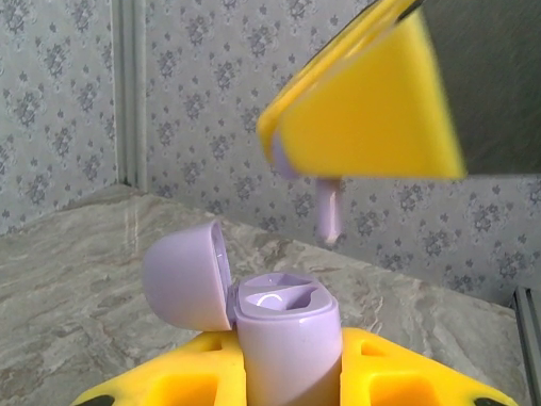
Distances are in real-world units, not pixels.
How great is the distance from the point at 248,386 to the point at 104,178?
804 millimetres

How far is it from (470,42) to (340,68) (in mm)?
26

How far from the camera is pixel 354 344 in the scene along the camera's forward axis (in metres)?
0.080

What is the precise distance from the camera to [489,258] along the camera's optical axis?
0.644 meters

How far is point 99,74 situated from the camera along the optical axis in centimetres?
72.9

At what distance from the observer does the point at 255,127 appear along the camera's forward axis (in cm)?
72.4

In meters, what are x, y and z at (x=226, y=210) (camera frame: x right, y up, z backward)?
(-0.085, -0.014, -0.815)

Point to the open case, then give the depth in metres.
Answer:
(281, 336), 0.073 metres

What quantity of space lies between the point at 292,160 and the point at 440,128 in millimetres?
34

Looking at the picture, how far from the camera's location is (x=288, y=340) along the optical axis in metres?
0.073

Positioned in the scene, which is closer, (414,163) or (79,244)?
(414,163)

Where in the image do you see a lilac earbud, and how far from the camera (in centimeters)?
[329,208], 10.0 centimeters

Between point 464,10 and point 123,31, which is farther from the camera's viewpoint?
point 123,31

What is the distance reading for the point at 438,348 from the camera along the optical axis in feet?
1.636

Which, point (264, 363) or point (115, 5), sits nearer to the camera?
point (264, 363)

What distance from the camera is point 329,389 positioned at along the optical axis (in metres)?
0.075

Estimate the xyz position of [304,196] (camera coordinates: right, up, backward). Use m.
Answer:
(0.060, 0.011, -0.739)

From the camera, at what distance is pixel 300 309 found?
77 millimetres

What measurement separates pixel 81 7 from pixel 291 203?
46.3 cm
